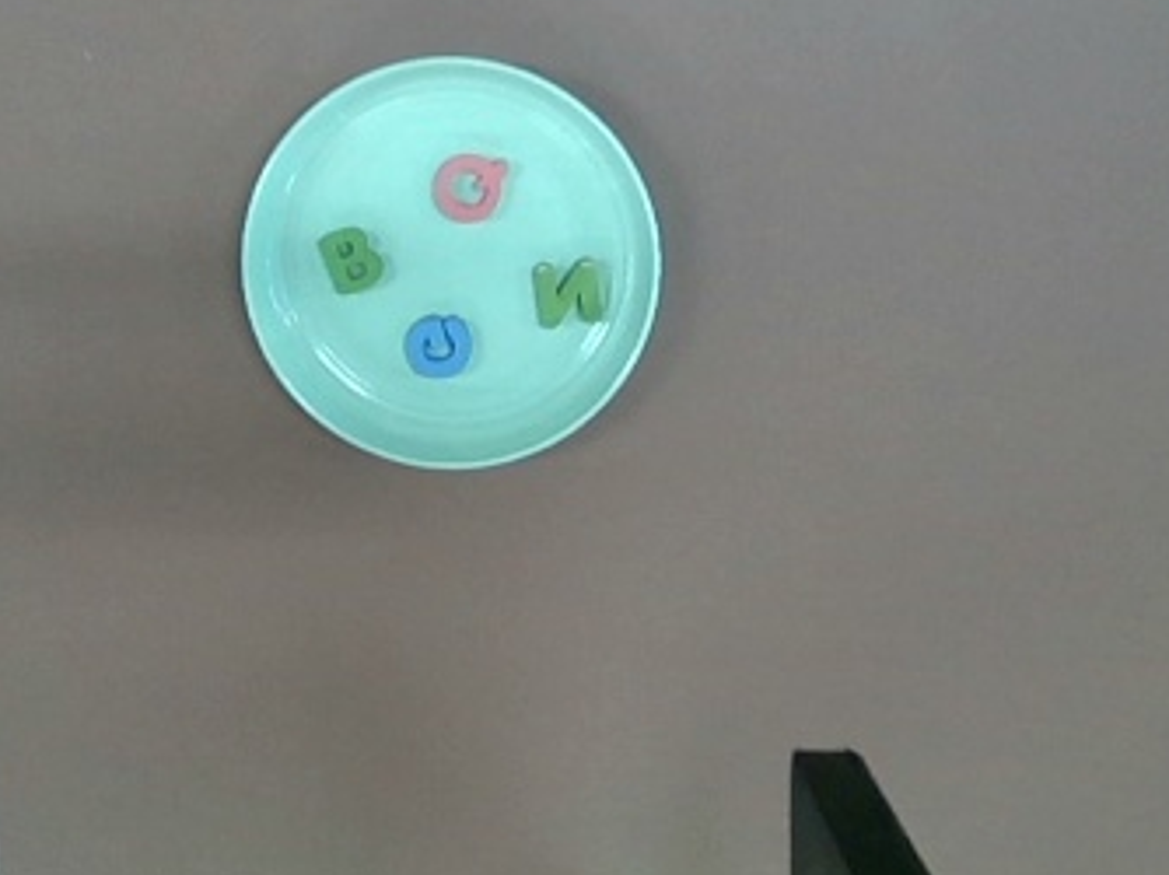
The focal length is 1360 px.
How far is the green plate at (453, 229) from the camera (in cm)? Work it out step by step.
Real size ≈ 19.8 cm
Edge pixels: (243, 264), (659, 264)
Size in the image = 659 - 243 = 416 px
Distance = focal length × real size / size in the image = 1360 × 19.8 / 416 = 64.7 cm
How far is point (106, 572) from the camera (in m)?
0.707
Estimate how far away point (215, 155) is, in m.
0.662
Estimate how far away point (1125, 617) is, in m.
0.689
